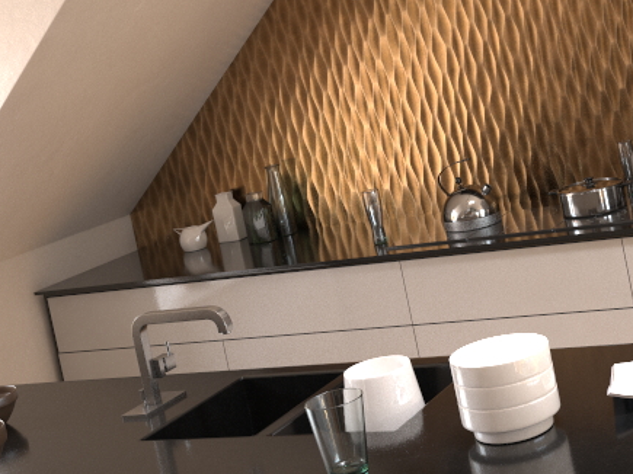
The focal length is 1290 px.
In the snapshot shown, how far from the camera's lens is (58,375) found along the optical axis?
16.8 feet

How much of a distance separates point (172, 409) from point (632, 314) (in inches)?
59.4

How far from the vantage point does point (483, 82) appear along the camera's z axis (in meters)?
4.55

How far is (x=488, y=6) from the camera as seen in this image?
14.7 feet

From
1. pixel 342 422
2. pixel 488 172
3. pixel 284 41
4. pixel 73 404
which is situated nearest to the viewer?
pixel 342 422

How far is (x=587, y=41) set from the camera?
432 centimetres

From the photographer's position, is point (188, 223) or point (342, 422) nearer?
point (342, 422)

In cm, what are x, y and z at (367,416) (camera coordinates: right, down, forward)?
(11, 36, 266)

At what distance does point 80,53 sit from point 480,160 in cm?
146

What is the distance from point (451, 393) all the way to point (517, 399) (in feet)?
1.32

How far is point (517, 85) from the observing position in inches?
177

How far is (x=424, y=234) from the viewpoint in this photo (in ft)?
14.3

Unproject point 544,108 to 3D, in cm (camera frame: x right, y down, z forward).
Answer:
(80, -45, 446)

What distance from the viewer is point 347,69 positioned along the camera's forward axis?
4821mm

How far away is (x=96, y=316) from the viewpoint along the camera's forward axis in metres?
4.92

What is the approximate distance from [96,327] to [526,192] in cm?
165

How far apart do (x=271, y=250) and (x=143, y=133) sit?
0.69 metres

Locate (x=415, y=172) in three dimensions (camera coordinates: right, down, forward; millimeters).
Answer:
(365, -238, 4785)

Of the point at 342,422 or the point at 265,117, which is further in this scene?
the point at 265,117

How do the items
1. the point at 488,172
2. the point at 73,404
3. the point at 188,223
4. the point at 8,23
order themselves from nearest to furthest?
the point at 73,404
the point at 8,23
the point at 488,172
the point at 188,223

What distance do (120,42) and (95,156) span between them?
66cm

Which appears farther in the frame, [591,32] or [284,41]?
[284,41]

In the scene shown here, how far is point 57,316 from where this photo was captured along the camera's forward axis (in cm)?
502
